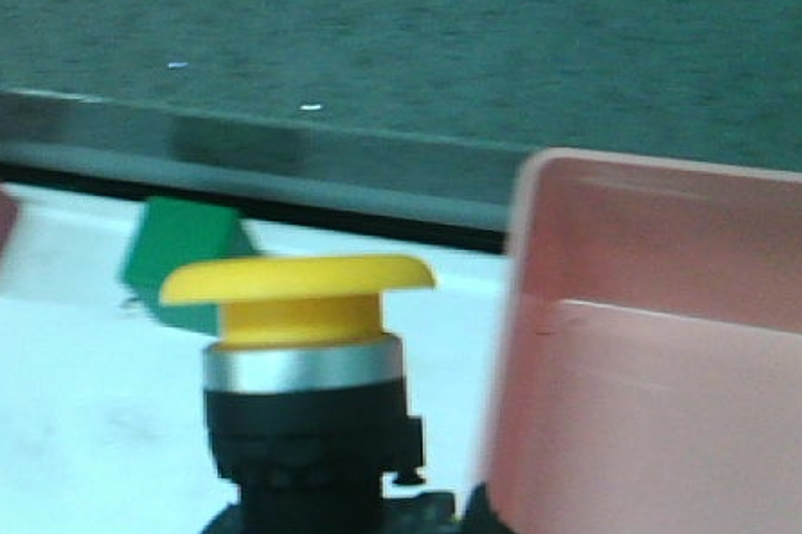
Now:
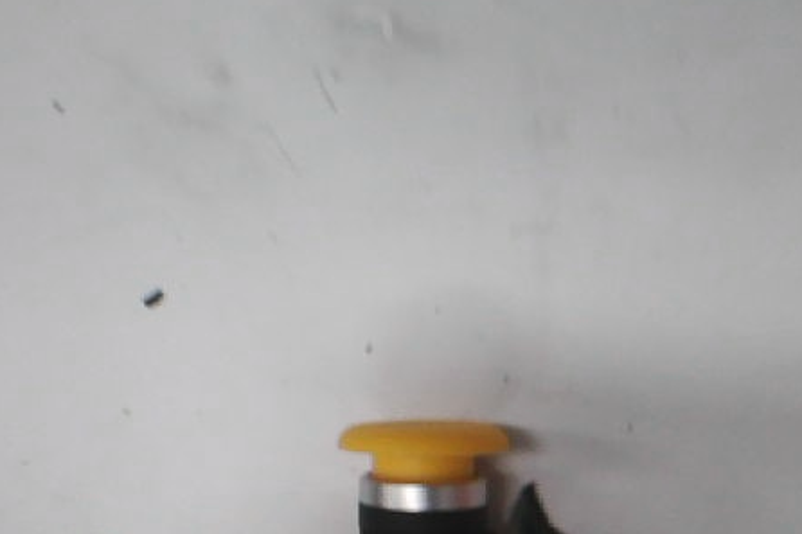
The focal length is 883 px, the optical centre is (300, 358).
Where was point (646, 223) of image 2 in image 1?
out of view
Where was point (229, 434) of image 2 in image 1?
out of view
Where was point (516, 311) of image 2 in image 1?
out of view
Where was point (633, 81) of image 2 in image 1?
hidden
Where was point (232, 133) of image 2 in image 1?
[44, 455]
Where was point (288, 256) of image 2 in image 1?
[53, 526]
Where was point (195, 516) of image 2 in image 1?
out of view
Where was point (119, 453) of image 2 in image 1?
out of view
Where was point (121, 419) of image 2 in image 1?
out of view
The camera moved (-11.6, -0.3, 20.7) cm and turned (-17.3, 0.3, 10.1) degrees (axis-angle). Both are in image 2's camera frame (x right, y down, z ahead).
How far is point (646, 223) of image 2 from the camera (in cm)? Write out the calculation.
Match in image 1: out of view, so can't triangulate
Depth by eye ≈ 21.5 cm
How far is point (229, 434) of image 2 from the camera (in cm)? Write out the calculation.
Match in image 1: out of view, so can't triangulate
Depth by eye ≈ 23.8 cm
